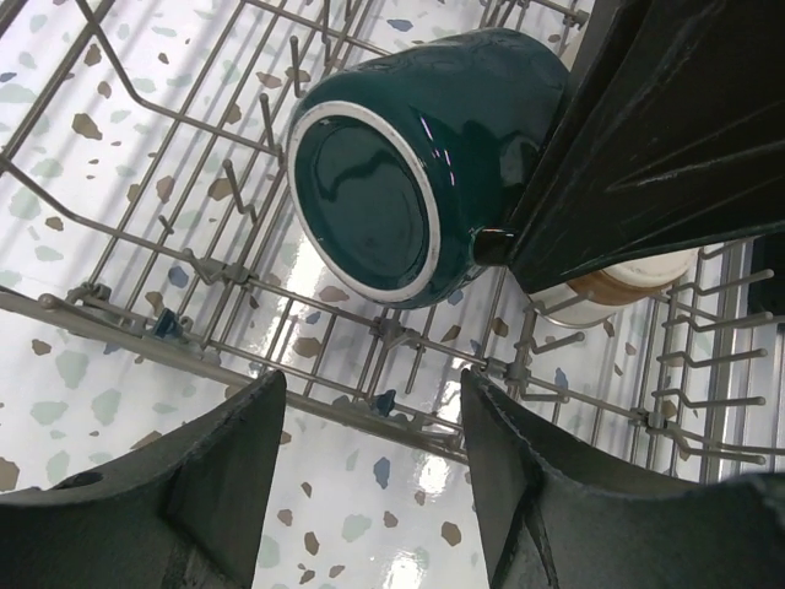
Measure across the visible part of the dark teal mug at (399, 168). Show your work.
True size: about 10.2 cm
Edge pixels: (343, 281), (467, 33)
Apparent size = sqrt((467 - 343)^2 + (281 - 33)^2) = 277 px
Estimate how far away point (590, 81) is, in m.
0.111
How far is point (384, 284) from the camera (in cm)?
16.7
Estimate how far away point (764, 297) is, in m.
0.399
